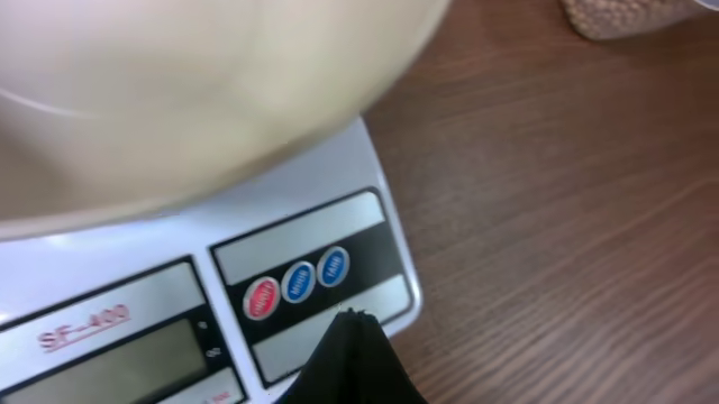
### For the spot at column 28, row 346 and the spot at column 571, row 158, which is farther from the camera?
The spot at column 571, row 158.

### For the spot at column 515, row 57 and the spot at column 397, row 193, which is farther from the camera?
The spot at column 515, row 57.

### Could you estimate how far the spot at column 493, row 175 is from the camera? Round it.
Approximately 20 centimeters.

